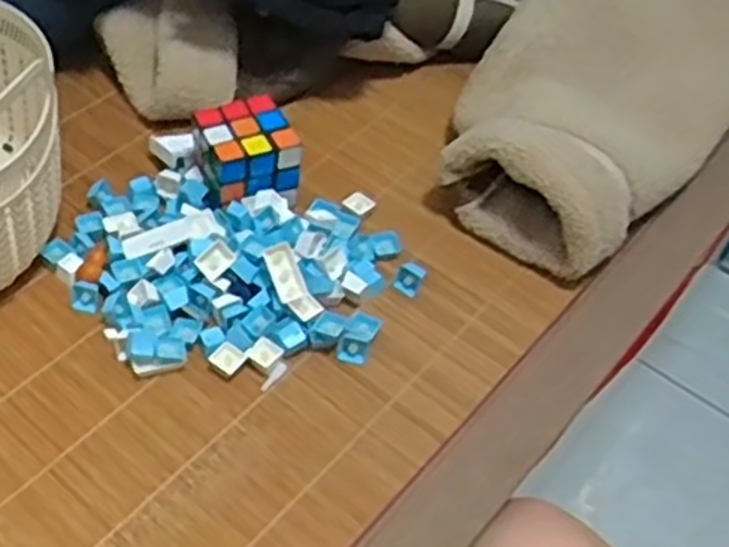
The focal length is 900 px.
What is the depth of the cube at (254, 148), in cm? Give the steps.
Endpoints: (196, 148), (302, 149)
Physical size ≈ 7.5 cm
Size in pixels = √((302 − 196)² + (149 − 148)²) = 106 px
Distance from the camera = focal length × physical size / size in pixels = 900 × 7.5 / 106 = 63.7 cm
